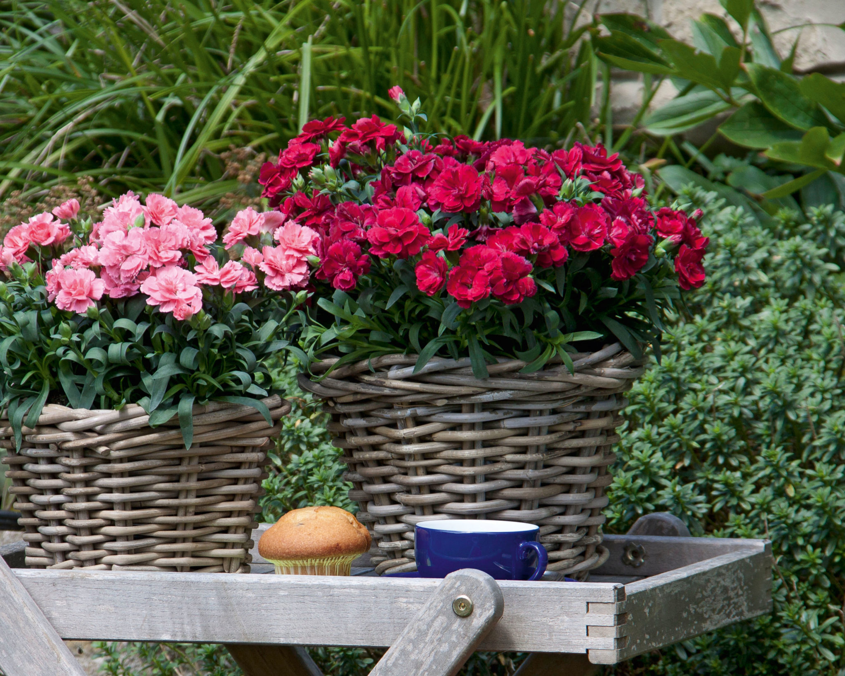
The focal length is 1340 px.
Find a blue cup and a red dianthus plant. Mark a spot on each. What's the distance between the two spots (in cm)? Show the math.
Blue cup: pixel (480, 547), depth ~ 94.5 cm
Red dianthus plant: pixel (472, 243), depth ~ 102.4 cm
Difference across the image ~ 22.2 cm
Depth difference = 102.4 - 94.5 = 7.9 cm
Straight-line distance = sqrt(difference across the image**2 + depth difference**2) = sqrt(22.2**2 + 7.9**2) = 23.6 cm
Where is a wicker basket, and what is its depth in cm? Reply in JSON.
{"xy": [479, 448], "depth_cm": 101.3}
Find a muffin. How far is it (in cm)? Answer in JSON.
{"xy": [314, 542], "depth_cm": 99.9}
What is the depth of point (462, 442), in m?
1.018
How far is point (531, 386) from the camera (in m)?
1.000
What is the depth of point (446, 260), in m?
0.976
